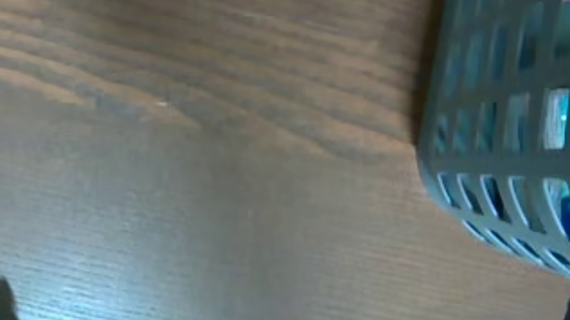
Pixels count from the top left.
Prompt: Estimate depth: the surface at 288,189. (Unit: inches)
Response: 13.2 in

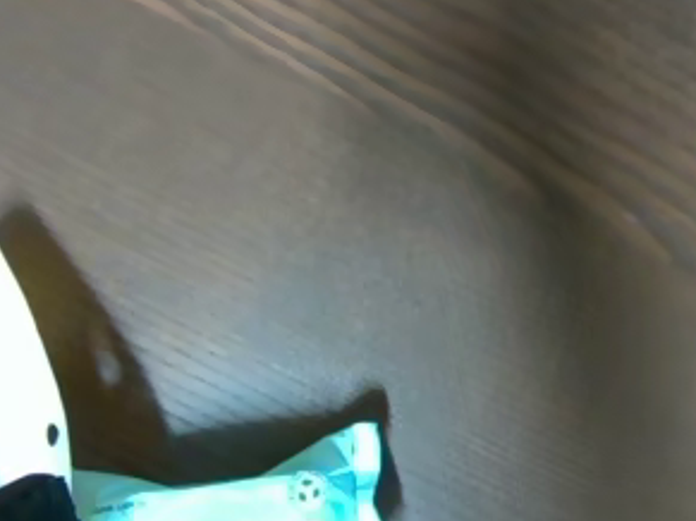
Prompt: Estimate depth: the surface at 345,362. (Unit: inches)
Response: 12.4 in

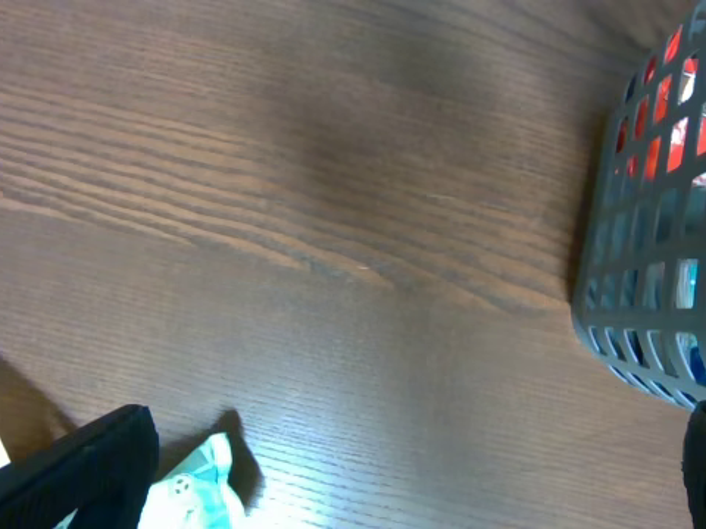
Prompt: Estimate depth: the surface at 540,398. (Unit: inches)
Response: 12.6 in

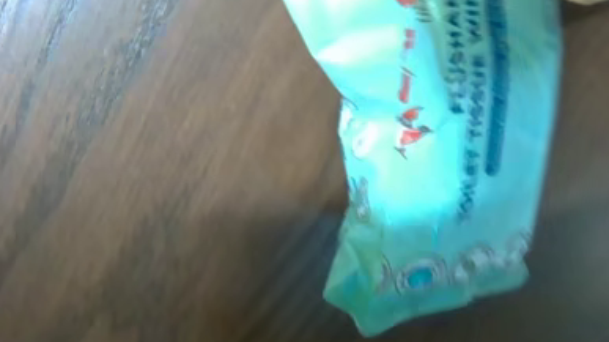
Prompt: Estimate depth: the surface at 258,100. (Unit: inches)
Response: 6.2 in

